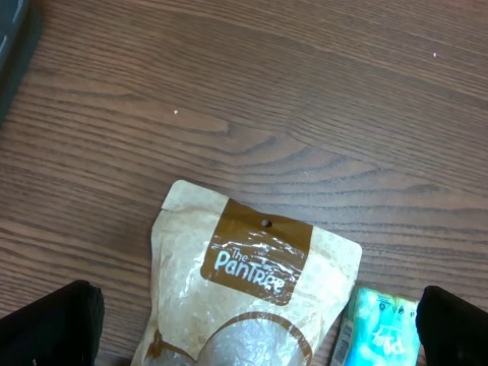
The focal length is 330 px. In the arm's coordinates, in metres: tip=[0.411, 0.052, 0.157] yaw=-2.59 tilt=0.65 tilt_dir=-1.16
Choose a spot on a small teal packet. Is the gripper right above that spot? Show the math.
Small teal packet: at (379, 342)
Going straight down, the gripper lands at: (235, 268)
Offset right in the image ≈ 0.102 m
Offset up in the image ≈ -0.050 m
Image right, in the arm's axes = (cos(yaw), sin(yaw)) = (cos(-2.59), sin(-2.59)) = (-0.852, -0.524)
Image up, in the arm's axes = (-sin(yaw), cos(yaw)) = (0.524, -0.852)
Move = offset right × image right + offset up × image up = 0.102 × (-0.852, -0.524) + (-0.050) × (0.524, -0.852) = (-0.113, -0.011) m
Target = tip + move = (0.411, 0.052) + (-0.113, -0.011) = (0.298, 0.041) m
Distance to move = √((-0.113)² + (-0.011)²) = 0.114 m
Lined up (within 0.02 m)? 0.114 ≥ 0.02, so no
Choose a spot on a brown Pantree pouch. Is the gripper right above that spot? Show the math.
Brown Pantree pouch: at (254, 272)
Going straight down, the gripper lands at: (235, 268)
Offset right in the image ≈ 0.014 m
Offset up in the image ≈ -0.003 m
Image right, in the arm's axes = (cos(yaw), sin(yaw)) = (cos(-2.59), sin(-2.59)) = (-0.852, -0.524)
Image up, in the arm's axes = (-sin(yaw), cos(yaw)) = (0.524, -0.852)
Move = offset right × image right + offset up × image up = 0.014 × (-0.852, -0.524) + (-0.003) × (0.524, -0.852) = (-0.013, -0.005) m
Target = tip + move = (0.411, 0.052) + (-0.013, -0.005) = (0.398, 0.047) m
Distance to move = √((-0.013)² + (-0.005)²) = 0.014 m
Lined up (within 0.02 m)? 0.014 < 0.02, so yes
